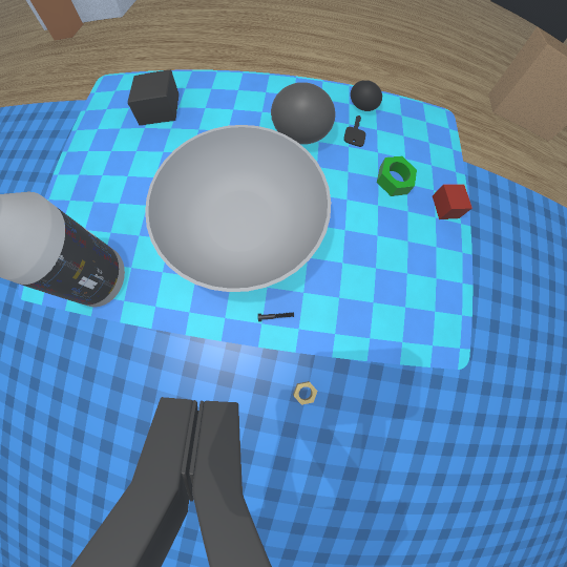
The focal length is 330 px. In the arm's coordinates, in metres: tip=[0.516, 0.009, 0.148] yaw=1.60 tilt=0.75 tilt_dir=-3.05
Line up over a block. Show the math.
Block: pixel (452, 201)
Where the gripper would land if lowered vertically: (243, 374)
Offset right in the image: about 0.213 m
Offset up in the image: about 0.177 m
Image right, in the arm's axes = (cos(yaw), sin(yaw)) = (cos(1.60), sin(1.60)) = (-0.029, 1.000)
Image up, in the arm's axes = (-sin(yaw), cos(yaw)) = (-1.000, -0.029)
Move = offset right * image right + offset up * image up = 0.213 * (-0.029, 1.000) + 0.177 * (-1.000, -0.029) = (-0.183, 0.208) m
Target = tip + move = (0.516, 0.009) + (-0.183, 0.208) = (0.333, 0.217) m
Length of the move = sqrt((-0.183)^2 + 0.208^2) = 0.277 m
Lined up before moving (within 0.02 m)? 0.277 >= 0.02, so no
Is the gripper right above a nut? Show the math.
Nut: pixel (310, 398)
Where the gripper would land if lowered vertically: (243, 374)
Offset right in the image: about 0.061 m
Offset up in the image: about -0.019 m
Image right, in the arm's axes = (cos(yaw), sin(yaw)) = (cos(1.60), sin(1.60)) = (-0.029, 1.000)
Image up, in the arm's axes = (-sin(yaw), cos(yaw)) = (-1.000, -0.029)
Move = offset right * image right + offset up * image up = 0.061 * (-0.029, 1.000) + (-0.019) * (-1.000, -0.029) = (0.017, 0.062) m
Target = tip + move = (0.516, 0.009) + (0.017, 0.062) = (0.533, 0.071) m
Length of the move = sqrt(0.017^2 + 0.062^2) = 0.064 m
Lined up (within 0.02 m)? 0.064 >= 0.02, so no
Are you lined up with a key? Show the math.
Key: pixel (355, 134)
Where the gripper would land if lowered vertically: (243, 374)
Offset right in the image: about 0.118 m
Offset up in the image: about 0.268 m
Image right, in the arm's axes = (cos(yaw), sin(yaw)) = (cos(1.60), sin(1.60)) = (-0.029, 1.000)
Image up, in the arm's axes = (-sin(yaw), cos(yaw)) = (-1.000, -0.029)
Move = offset right * image right + offset up * image up = 0.118 * (-0.029, 1.000) + 0.268 * (-1.000, -0.029) = (-0.271, 0.110) m
Target = tip + move = (0.516, 0.009) + (-0.271, 0.110) = (0.245, 0.119) m
Length of the move = sqrt((-0.271)^2 + 0.110^2) = 0.292 m
Lined up (within 0.02 m)? 0.292 >= 0.02, so no
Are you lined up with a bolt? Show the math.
Bolt: pixel (274, 316)
Where the gripper would land if lowered vertically: (243, 374)
Offset right in the image: about 0.027 m
Offset up in the image: about 0.055 m
Image right, in the arm's axes = (cos(yaw), sin(yaw)) = (cos(1.60), sin(1.60)) = (-0.029, 1.000)
Image up, in the arm's axes = (-sin(yaw), cos(yaw)) = (-1.000, -0.029)
Move = offset right * image right + offset up * image up = 0.027 * (-0.029, 1.000) + 0.055 * (-1.000, -0.029) = (-0.056, 0.025) m
Target = tip + move = (0.516, 0.009) + (-0.056, 0.025) = (0.460, 0.034) m
Length of the move = sqrt((-0.056)^2 + 0.025^2) = 0.061 m
Lined up (within 0.02 m)? 0.061 >= 0.02, so no
